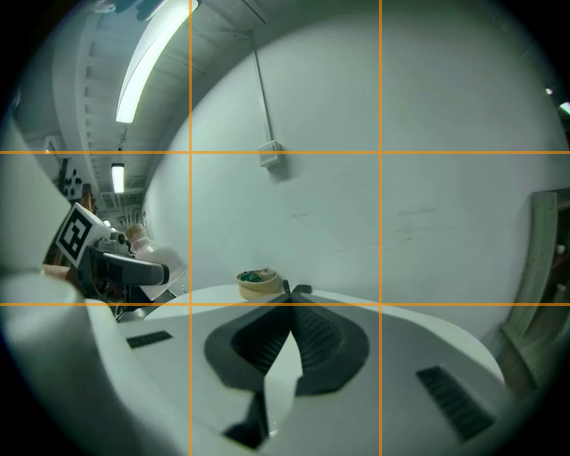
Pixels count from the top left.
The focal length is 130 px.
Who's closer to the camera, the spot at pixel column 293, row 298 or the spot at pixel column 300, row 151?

the spot at pixel column 293, row 298

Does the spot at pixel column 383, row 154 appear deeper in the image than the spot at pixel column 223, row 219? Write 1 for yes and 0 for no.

0

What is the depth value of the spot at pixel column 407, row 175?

323mm

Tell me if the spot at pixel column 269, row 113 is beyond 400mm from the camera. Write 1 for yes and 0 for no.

1

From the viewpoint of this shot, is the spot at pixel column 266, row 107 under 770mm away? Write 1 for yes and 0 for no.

1

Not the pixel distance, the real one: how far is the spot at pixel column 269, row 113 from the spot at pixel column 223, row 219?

600mm

